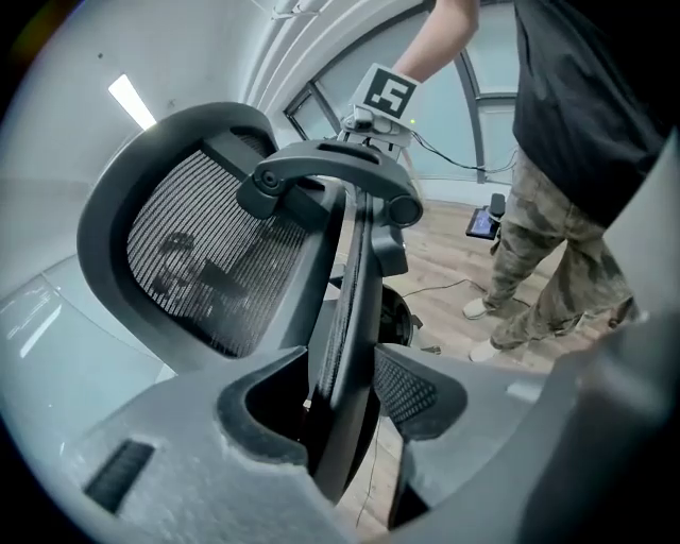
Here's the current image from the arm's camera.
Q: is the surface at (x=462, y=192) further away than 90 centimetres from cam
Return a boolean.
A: true
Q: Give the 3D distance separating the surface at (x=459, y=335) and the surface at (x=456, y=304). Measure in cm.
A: 20
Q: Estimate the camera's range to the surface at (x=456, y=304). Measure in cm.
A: 89
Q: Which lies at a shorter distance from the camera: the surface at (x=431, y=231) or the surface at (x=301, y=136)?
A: surface at (x=431, y=231)
